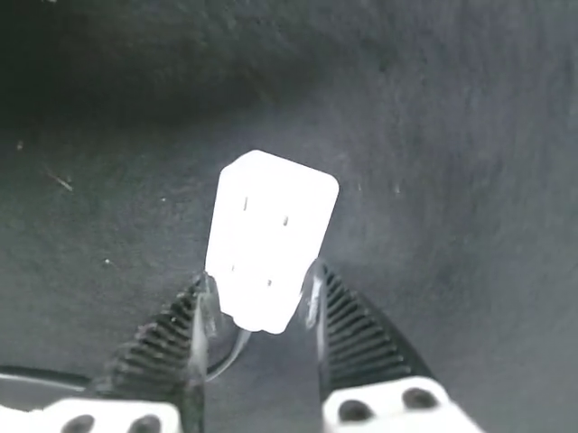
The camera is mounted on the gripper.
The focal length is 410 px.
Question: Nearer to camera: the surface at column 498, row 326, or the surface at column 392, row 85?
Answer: the surface at column 392, row 85

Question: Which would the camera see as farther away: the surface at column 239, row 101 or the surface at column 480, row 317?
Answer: the surface at column 480, row 317

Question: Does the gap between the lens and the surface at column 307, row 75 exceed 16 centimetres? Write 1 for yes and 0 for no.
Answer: 0

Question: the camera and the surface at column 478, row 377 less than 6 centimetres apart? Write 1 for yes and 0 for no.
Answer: 0

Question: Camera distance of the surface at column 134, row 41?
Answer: 9.9 centimetres

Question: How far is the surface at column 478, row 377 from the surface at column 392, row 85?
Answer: 11.1 centimetres

